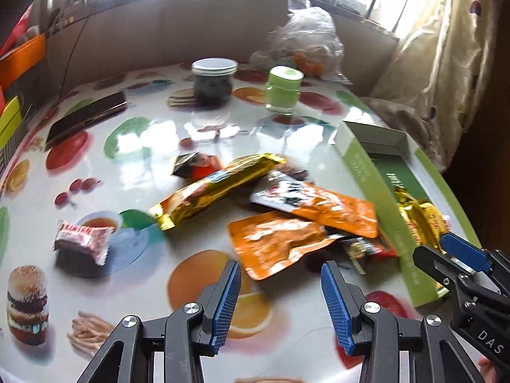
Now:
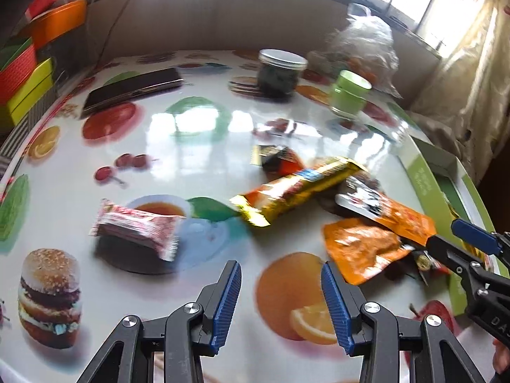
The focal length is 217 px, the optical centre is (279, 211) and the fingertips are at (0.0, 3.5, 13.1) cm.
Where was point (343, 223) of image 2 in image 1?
[255, 218]
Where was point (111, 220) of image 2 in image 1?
[62, 236]
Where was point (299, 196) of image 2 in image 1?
[205, 198]
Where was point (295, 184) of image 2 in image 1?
[200, 187]
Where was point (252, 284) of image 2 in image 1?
[166, 282]
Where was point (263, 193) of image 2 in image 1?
[173, 199]
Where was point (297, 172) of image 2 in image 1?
[209, 175]
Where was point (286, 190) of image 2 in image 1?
[190, 194]
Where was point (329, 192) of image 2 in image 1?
[245, 190]
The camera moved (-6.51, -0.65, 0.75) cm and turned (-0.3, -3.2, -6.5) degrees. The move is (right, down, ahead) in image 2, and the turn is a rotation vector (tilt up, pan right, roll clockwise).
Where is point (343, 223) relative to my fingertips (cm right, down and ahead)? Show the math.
In image 1: (255, 218)
Lens distortion: small
Without the rotation = (255, 218) rotated by (0.3, 3.2, 6.5) degrees = (267, 215)
Parallax in x = 267 - 343 = -76 px
Pixels from centre = 267 - 279 = -12 px
Depth = (focal length · move right - pixels from centre · move ahead) / parallax = (217 · (-6.51) - (-12) · 0.75) / (-76) = (-1412.67 - (-9)) / (-76) = -1403.67 / (-76) = 18.5 cm
Right of the camera ≈ 5.6 cm
Down from the camera ≈ 1.0 cm
From the fingertips = (right, down, depth) - fingertips = (5.6, 1.0, 18.5) - (0.0, 3.5, 13.1) = (5.6, -2.5, 5.4) cm
If I closed now, would that point be between the fingertips? no
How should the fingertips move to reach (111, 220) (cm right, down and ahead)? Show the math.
In image 1: (62, 236)
Lens distortion: too large to triangulate
Depth ≈ 11.7 cm
Right of the camera ≈ -11.6 cm
Down from the camera ≈ 0.6 cm
From the fingertips = (right, down, depth) - fingertips = (-11.6, 0.6, 11.7) - (0.0, 3.5, 13.1) = (-11.6, -2.9, -1.4) cm
If I closed now, would that point be between the fingertips? no
